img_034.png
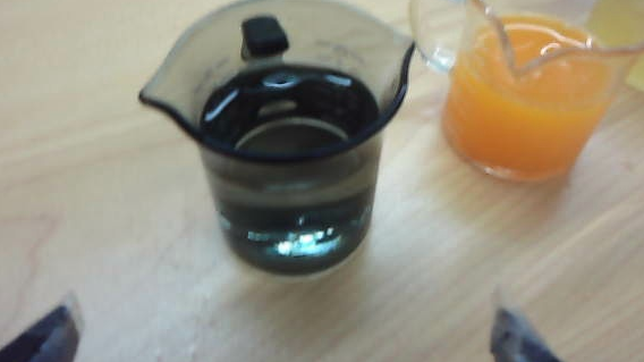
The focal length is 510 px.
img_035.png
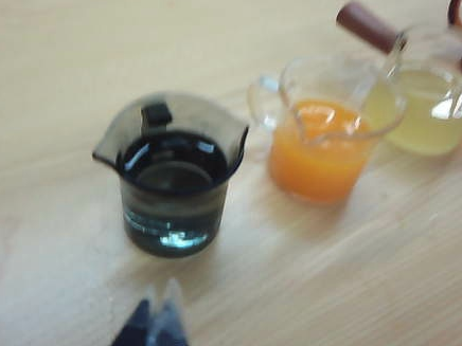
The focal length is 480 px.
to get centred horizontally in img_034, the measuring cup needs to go left.
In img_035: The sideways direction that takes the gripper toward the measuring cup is right.
